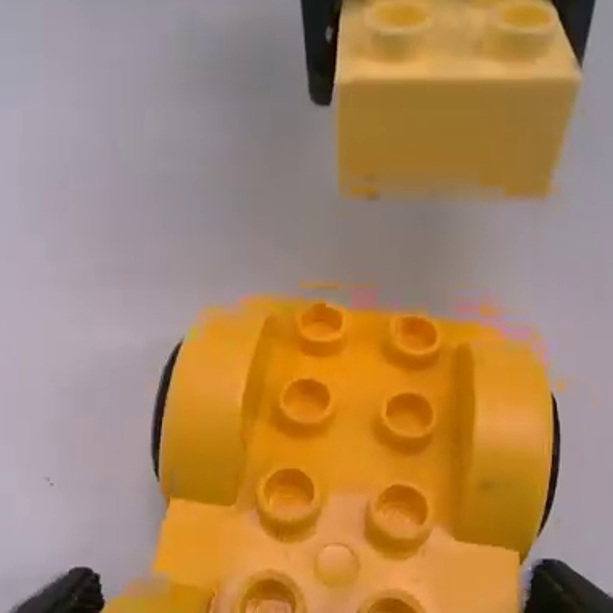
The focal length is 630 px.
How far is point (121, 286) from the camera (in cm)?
14.5
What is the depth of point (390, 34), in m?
0.09
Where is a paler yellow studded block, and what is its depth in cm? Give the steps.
Position in the image: (458, 73)
Edge pixels: (336, 89), (576, 89)
Apparent size = 576 − 336 = 240 px
Real size ≈ 3.3 cm
Distance = focal length × real size ÷ apparent size = 630 × 3.3 ÷ 240 = 8.7 cm
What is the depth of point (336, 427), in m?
0.10
